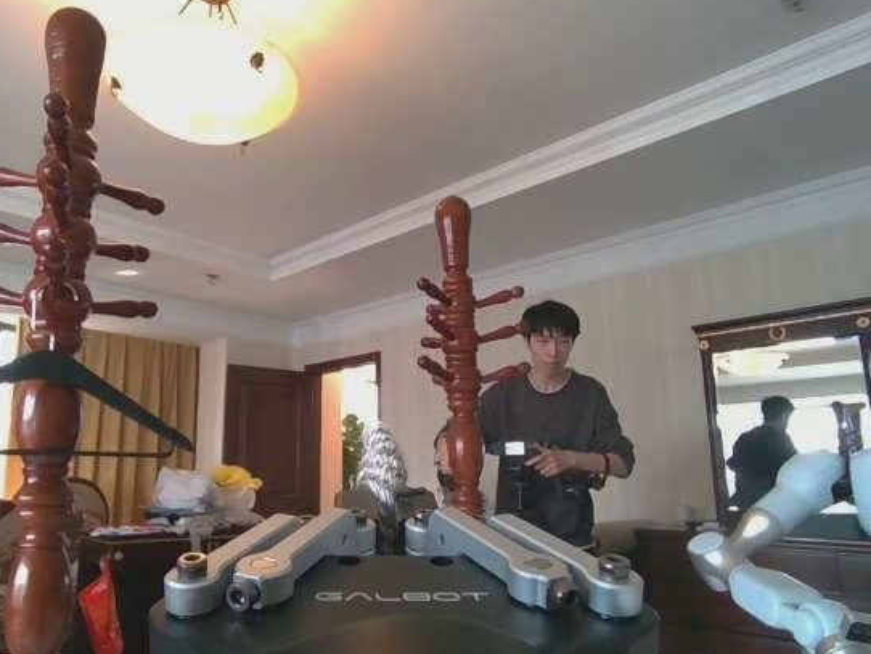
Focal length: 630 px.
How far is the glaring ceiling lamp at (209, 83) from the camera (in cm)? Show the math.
Physical size ≈ 44.5 cm
Edges: (161, 23), (253, 137)
Size in pixels = √((253 − 161)² + (137 − 23)²) = 146 px
Distance = focal length × physical size / size in pixels = 630 × 44.5 / 146 = 192.0 cm
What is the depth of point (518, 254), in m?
3.985
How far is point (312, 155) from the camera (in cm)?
303.9
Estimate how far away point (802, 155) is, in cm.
274.2
